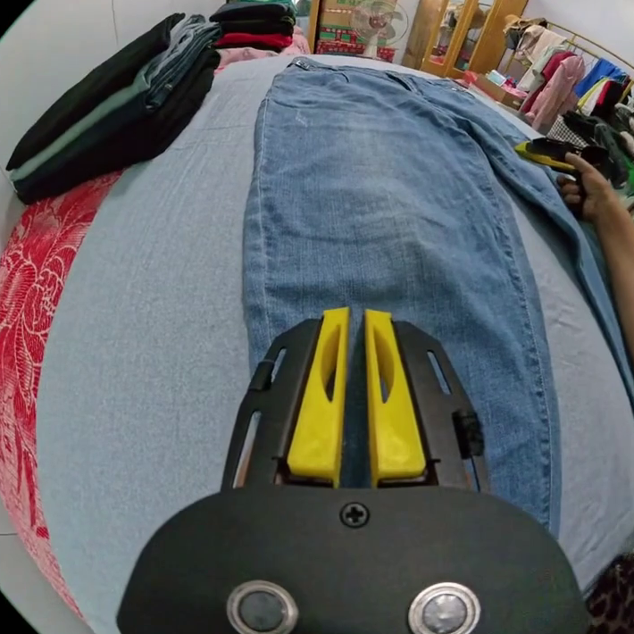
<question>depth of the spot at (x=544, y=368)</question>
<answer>0.173 m.</answer>
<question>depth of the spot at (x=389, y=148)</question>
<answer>0.290 m.</answer>
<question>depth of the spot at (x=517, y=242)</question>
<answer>0.232 m.</answer>
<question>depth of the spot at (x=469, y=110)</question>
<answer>0.382 m.</answer>
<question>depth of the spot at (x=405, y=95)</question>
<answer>0.364 m.</answer>
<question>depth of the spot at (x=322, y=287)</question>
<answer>0.201 m.</answer>
